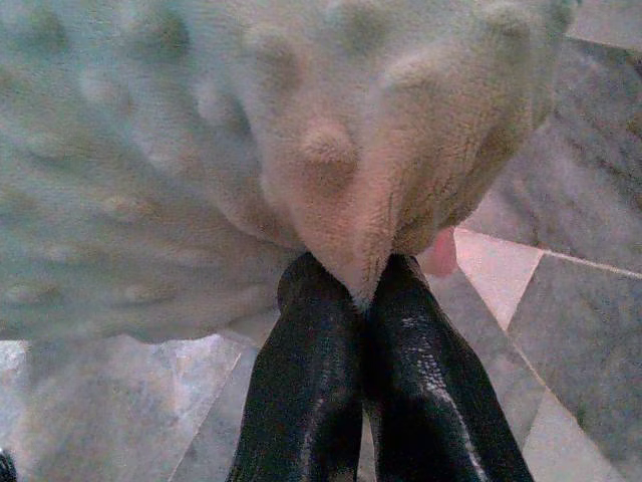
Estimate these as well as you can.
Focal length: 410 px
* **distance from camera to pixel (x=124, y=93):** 8cm
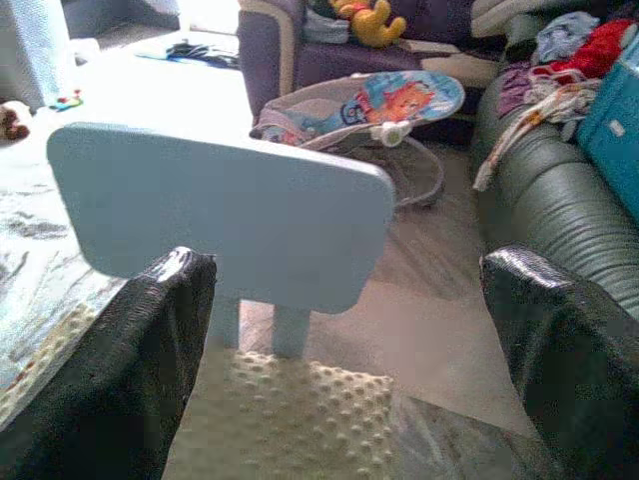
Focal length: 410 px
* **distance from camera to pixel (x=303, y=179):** 42cm
